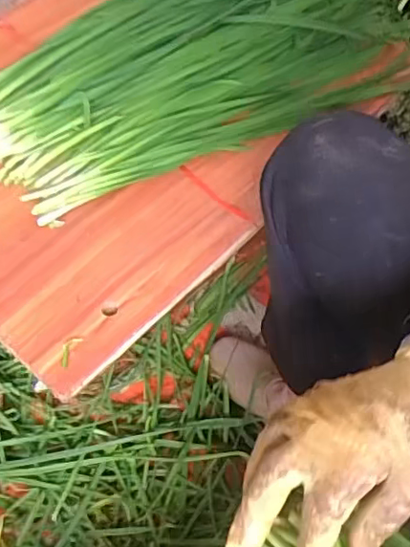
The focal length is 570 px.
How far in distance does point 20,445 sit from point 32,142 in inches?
15.46

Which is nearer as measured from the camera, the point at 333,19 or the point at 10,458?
the point at 333,19

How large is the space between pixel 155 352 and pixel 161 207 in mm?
289

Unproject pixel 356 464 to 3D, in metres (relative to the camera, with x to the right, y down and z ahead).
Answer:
(0.075, 0.094, 0.266)

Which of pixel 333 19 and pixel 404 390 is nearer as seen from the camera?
pixel 404 390

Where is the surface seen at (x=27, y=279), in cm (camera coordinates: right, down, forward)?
(-16.2, 0.9, 55.4)

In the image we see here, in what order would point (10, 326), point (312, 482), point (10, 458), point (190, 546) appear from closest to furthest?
1. point (312, 482)
2. point (10, 326)
3. point (190, 546)
4. point (10, 458)

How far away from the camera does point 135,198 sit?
58.8cm

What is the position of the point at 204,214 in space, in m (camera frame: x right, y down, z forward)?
(0.001, -0.055, 0.579)

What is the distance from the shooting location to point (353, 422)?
0.277m

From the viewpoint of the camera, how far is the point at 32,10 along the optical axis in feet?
2.376

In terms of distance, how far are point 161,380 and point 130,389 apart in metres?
0.045

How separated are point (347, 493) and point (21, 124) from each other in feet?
1.476

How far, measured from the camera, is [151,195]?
1.936ft

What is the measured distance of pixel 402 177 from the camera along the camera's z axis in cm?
40.8

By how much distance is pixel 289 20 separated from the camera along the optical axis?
0.651 meters

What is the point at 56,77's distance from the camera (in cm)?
57.0

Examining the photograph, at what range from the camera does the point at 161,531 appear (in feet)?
2.221

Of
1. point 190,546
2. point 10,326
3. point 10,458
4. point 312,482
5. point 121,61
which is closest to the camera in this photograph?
point 312,482

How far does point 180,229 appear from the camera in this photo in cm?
57.5

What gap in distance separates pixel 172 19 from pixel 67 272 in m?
0.287

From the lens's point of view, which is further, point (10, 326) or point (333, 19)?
point (333, 19)

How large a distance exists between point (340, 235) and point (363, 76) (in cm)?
32.1
